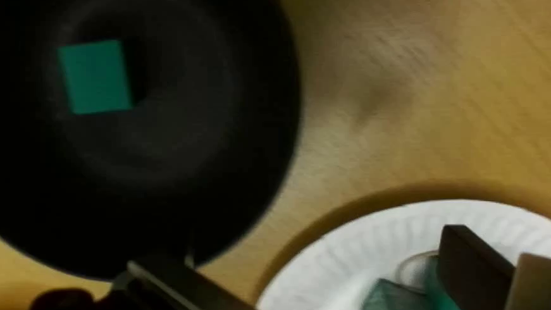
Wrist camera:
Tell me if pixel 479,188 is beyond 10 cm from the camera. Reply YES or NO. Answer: YES
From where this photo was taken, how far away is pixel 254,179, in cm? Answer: 21.9 cm.
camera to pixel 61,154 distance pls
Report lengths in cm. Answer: Around 25.3 cm.
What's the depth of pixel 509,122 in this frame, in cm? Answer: Estimated at 25.4 cm.
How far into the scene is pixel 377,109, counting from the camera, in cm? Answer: Roughly 25.4 cm from the viewpoint.
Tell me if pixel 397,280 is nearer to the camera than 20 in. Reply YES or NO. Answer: YES
